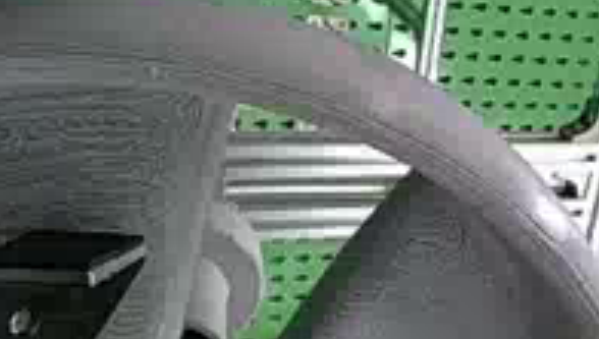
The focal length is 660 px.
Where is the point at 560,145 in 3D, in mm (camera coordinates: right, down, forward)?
(161, -14, 387)

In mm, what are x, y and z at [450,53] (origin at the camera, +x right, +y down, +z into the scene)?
(296, -226, 1248)

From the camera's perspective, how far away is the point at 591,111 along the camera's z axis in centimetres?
38.8

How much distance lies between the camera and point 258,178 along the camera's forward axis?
0.377 m

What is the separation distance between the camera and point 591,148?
0.391m

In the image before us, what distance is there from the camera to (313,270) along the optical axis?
143.5 centimetres

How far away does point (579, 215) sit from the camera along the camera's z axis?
41.2cm

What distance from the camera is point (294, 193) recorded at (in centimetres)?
38.2

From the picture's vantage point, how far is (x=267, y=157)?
14.72 inches

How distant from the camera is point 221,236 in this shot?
29.0 cm

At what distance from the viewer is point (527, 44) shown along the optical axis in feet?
4.113

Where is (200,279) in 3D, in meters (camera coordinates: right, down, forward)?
(-0.037, 0.043, 0.278)
